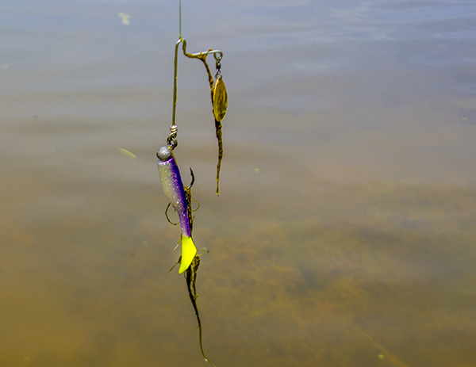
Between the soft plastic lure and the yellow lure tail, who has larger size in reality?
the soft plastic lure

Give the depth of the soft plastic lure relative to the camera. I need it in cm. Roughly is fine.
41 centimeters

